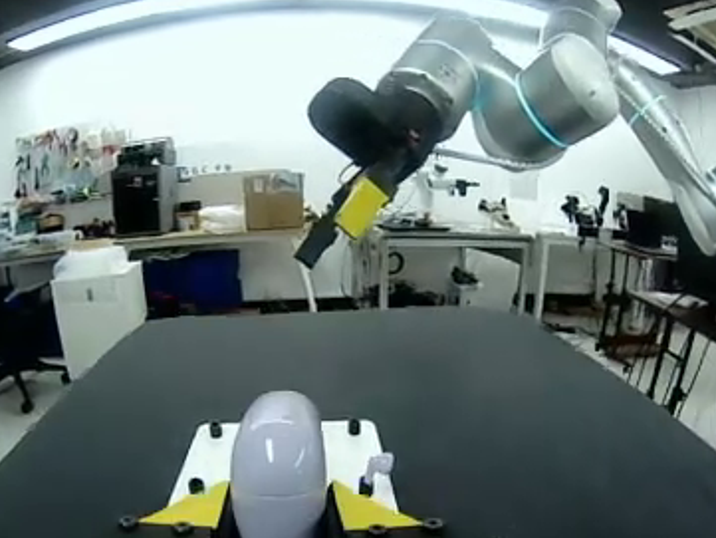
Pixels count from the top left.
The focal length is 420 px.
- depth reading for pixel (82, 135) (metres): 2.71
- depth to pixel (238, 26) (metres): 2.81
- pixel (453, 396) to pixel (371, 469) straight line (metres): 0.19
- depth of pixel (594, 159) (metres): 3.29
